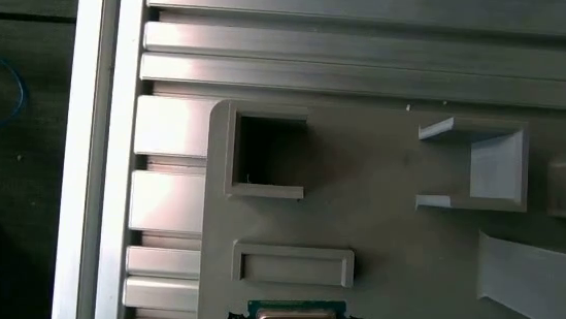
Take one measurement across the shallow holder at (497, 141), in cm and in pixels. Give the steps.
True span ~ 3.8 cm
Edges: (471, 208), (474, 119)
Span in pixels = sqrt((474 - 471)**2 + (208 - 119)**2) = 89 px
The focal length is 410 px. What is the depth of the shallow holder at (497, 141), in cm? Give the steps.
Depth = focal length * true span / span in pixels = 410 * 3.8 / 89 = 17.5 cm
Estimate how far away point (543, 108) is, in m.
0.22
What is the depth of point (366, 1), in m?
0.22
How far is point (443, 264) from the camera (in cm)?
20.7
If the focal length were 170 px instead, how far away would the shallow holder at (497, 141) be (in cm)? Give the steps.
Depth = focal length * true span / span in pixels = 170 * 3.8 / 89 = 7.3 cm
